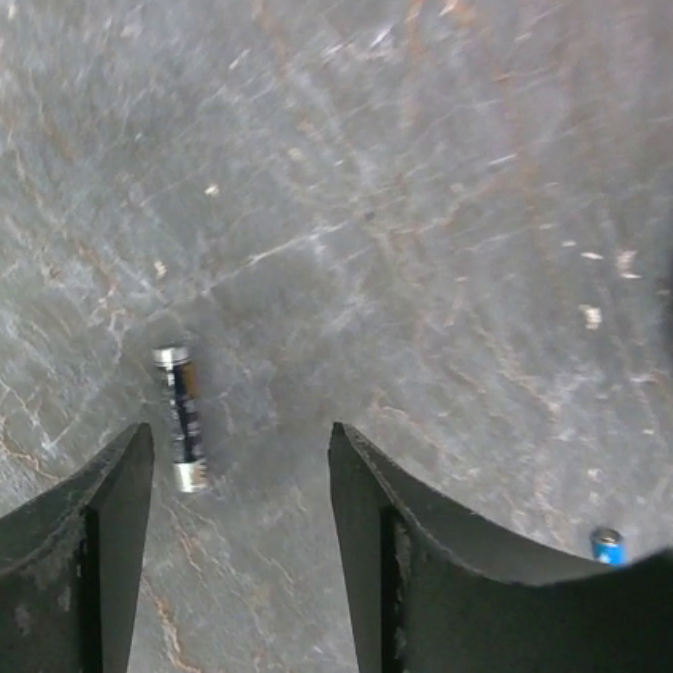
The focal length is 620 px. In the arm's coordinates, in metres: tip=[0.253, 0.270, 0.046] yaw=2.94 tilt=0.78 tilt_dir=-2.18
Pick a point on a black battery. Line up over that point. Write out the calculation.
Black battery: at (175, 364)
Where the gripper would land: (197, 406)
Gap right in the image ≈ -0.006 m
Gap up in the image ≈ 0.013 m
Image right, in the arm's axes = (cos(yaw), sin(yaw)) = (cos(2.94), sin(2.94)) = (-0.980, 0.200)
Image up, in the arm's axes = (-sin(yaw), cos(yaw)) = (-0.200, -0.980)
Move = gap right × image right + gap up × image up = -0.006 × (-0.980, 0.200) + 0.013 × (-0.200, -0.980) = (0.003, -0.014) m
New position = tip + move = (0.253, 0.270) + (0.003, -0.014) = (0.256, 0.256) m
Distance to move = √(0.003² + (-0.014)²) = 0.014 m
Already lined up (within 0.02 m)? 0.014 < 0.02, so yes
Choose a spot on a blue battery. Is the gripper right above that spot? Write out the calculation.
Blue battery: at (608, 543)
Where the gripper would land: (197, 406)
Gap right in the image ≈ 0.172 m
Gap up in the image ≈ -0.074 m
Image right, in the arm's axes = (cos(yaw), sin(yaw)) = (cos(2.94), sin(2.94)) = (-0.980, 0.200)
Image up, in the arm's axes = (-sin(yaw), cos(yaw)) = (-0.200, -0.980)
Move = gap right × image right + gap up × image up = 0.172 × (-0.980, 0.200) + (-0.074) × (-0.200, -0.980) = (-0.154, 0.107) m
New position = tip + move = (0.253, 0.270) + (-0.154, 0.107) = (0.099, 0.377) m
Distance to move = √((-0.154)² + 0.107²) = 0.188 m
Lined up (within 0.02 m)? 0.188 ≥ 0.02, so no
